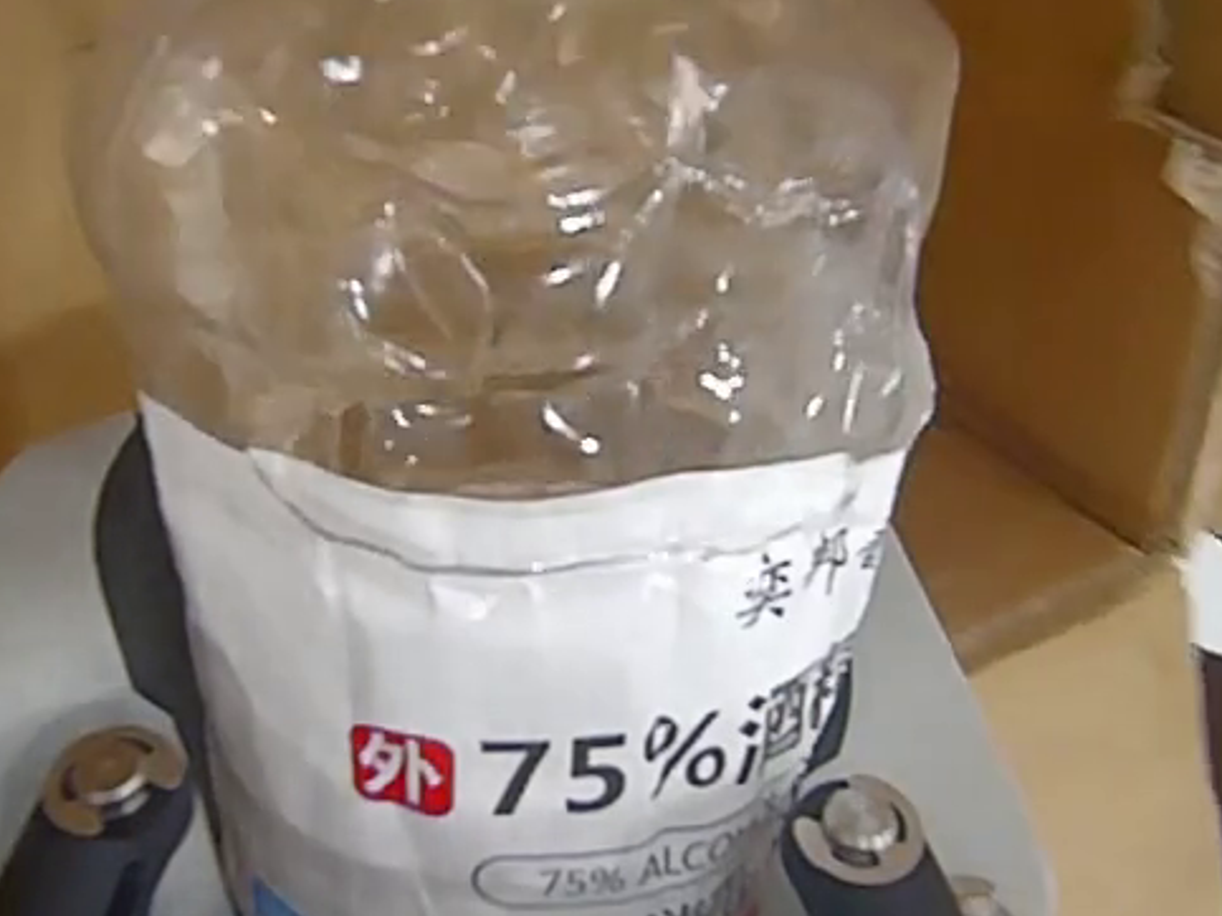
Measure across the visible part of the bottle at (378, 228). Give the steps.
True size ~ 5.9 cm
Edges: (80, 204), (917, 274)
Size in pixels = sqrt((917 - 80)**2 + (274 - 204)**2) = 840 px
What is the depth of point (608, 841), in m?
0.094
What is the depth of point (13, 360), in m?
0.279
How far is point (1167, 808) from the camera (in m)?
0.249
